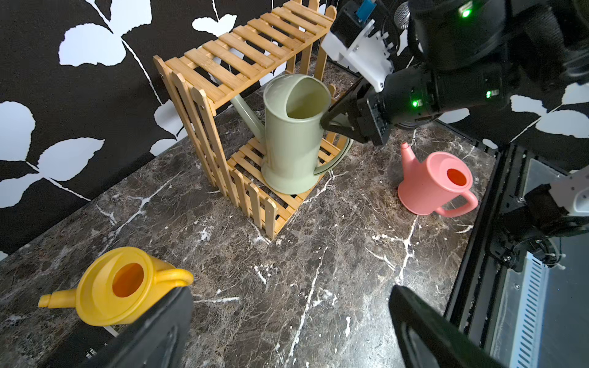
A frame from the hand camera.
Prompt: If the pink watering can at (438,179) got shoved toward the pale green watering can at (297,97), would it move to the right from the camera's view?
Response: No

Prompt: Would it be wrong to deny that the pink watering can at (438,179) is to the left of the pale green watering can at (297,97), from the camera's perspective?
Response: No

Prompt: With y measured upward from the image's bottom edge, is the y of the yellow watering can at (127,279) greater than the y of the pale green watering can at (297,97)?
Response: No

Prompt: Would at least one of these be false in the camera view: 'the yellow watering can at (127,279) is right of the gripper', 'the gripper is left of the yellow watering can at (127,279)'?
Response: Yes

Prompt: If this photo were cut into a left photo and a right photo, which one, left or right, would the yellow watering can at (127,279) mostly fit into?
Response: Left

